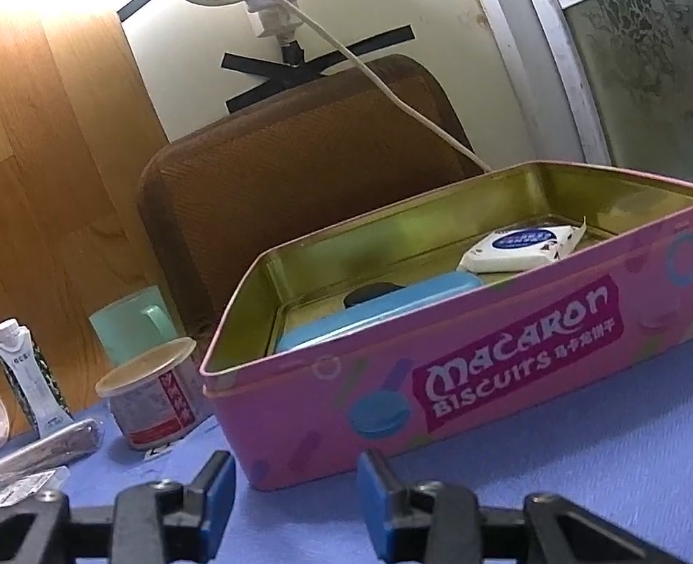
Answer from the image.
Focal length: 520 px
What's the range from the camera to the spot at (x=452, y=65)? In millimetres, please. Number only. 584
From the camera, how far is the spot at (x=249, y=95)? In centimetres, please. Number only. 55.1
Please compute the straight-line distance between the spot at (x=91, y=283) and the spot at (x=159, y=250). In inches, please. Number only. 4.0
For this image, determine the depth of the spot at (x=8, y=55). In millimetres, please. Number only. 488
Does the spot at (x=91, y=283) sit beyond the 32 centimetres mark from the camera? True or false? true
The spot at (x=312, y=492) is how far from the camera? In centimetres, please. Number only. 23.7
